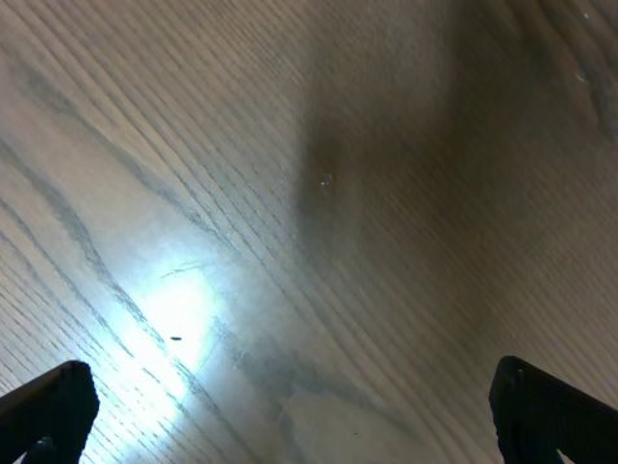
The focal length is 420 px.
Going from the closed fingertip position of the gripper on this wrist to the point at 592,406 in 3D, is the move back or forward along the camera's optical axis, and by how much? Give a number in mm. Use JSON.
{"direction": "back", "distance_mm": 24}

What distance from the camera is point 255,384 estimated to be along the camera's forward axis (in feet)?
0.782

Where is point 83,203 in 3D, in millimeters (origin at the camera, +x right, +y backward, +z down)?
(-125, -223, -16)

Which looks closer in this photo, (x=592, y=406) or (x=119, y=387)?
(x=592, y=406)

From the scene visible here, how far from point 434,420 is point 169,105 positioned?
0.230m

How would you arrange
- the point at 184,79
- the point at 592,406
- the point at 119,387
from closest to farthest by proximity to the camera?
the point at 592,406 < the point at 184,79 < the point at 119,387

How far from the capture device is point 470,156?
22.6 cm

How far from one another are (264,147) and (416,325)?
5.06 inches

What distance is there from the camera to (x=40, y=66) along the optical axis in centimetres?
21.3

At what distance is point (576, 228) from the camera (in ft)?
0.762

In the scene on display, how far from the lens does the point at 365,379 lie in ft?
0.787

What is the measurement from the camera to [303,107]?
22.0cm

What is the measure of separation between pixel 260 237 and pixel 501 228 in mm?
130

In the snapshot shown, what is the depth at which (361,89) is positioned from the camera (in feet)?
0.720

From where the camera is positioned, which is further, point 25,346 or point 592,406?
point 25,346

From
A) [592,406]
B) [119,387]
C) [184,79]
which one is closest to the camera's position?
[592,406]

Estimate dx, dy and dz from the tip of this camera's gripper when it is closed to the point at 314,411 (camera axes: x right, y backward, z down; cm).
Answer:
(1.0, -14.7, 7.0)

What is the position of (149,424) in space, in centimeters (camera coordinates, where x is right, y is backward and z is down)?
(-9.4, -24.0, 11.4)

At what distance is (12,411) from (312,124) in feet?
0.606

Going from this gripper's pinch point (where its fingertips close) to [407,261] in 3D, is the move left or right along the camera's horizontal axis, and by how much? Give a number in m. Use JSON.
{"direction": "right", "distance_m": 0.060}

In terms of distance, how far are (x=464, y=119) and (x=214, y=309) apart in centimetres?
16.9

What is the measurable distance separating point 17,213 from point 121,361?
4.03 inches

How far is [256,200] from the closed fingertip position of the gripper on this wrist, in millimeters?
142

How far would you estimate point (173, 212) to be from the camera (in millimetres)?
225

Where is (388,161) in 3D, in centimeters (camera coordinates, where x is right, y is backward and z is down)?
(4.1, -22.5, -3.7)

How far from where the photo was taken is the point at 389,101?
0.221 meters
